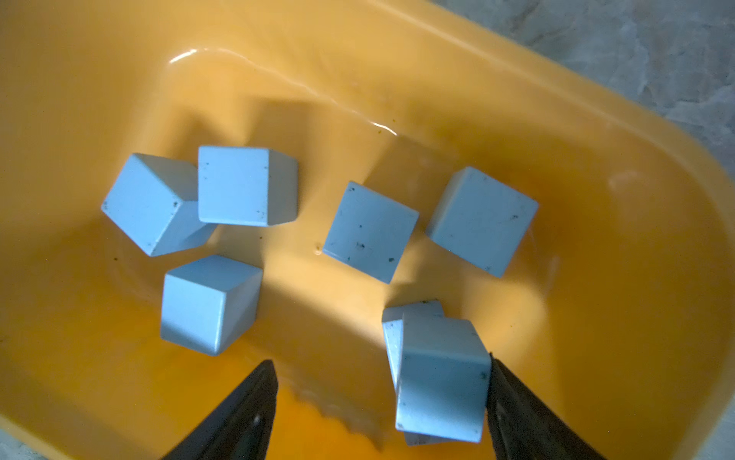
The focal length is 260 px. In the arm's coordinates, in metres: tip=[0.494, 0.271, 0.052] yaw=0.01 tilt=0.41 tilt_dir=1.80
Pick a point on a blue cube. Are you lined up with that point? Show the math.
Blue cube: at (441, 378)
Going straight down, the gripper lands at: (380, 342)
Error right in the picture ≈ 0.022 m
Error up in the picture ≈ 0.006 m, ignoring height (the point only appears below the landing spot because of the viewpoint)
Picture right, in the arm's axes = (cos(yaw), sin(yaw)) = (cos(0.01), sin(0.01)) = (1.000, 0.010)
Picture up, in the arm's axes = (-sin(yaw), cos(yaw)) = (-0.010, 1.000)
Move = error right · picture right + error up · picture up = 0.022 · (1.000, 0.010) + 0.006 · (-0.010, 1.000) = (0.022, 0.006) m
New position = tip + move = (0.494, 0.271) + (0.022, 0.006) = (0.516, 0.277) m
Distance to move = √(0.022² + 0.006²) = 0.023 m
Lined up (within 0.02 m)? 0.023 ≥ 0.02, so no
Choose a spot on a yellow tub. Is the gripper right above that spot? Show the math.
Yellow tub: at (596, 119)
Going straight down, the gripper lands at: (380, 342)
Error right in the picture ≈ 0.058 m
Error up in the picture ≈ 0.078 m
Picture right, in the arm's axes = (cos(yaw), sin(yaw)) = (cos(0.01), sin(0.01)) = (1.000, 0.010)
Picture up, in the arm's axes = (-sin(yaw), cos(yaw)) = (-0.010, 1.000)
Move = error right · picture right + error up · picture up = 0.058 · (1.000, 0.010) + 0.078 · (-0.010, 1.000) = (0.057, 0.079) m
New position = tip + move = (0.494, 0.271) + (0.057, 0.079) = (0.551, 0.350) m
Distance to move = √(0.057² + 0.079²) = 0.097 m
Lined up (within 0.02 m)? 0.097 ≥ 0.02, so no
